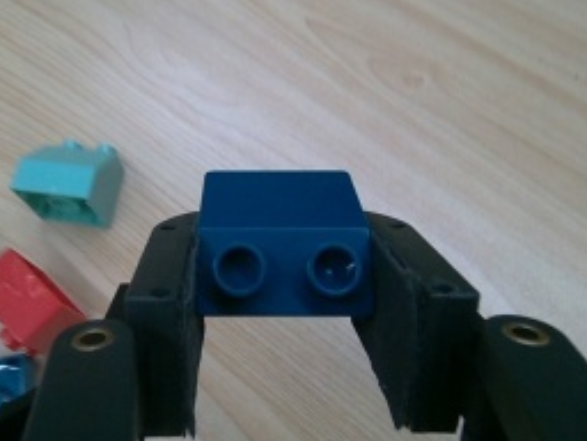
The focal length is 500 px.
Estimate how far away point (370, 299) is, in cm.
9.1
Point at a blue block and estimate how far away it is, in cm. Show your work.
Position in the image: (280, 228)
Endpoints: (198, 243), (368, 243)
Size in pixels = 368 - 198 = 170 px
Real size: about 3.1 cm
Distance = focal length * real size / size in pixels = 500 * 3.1 / 170 = 9.1 cm
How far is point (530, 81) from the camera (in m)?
0.236
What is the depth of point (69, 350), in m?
0.066
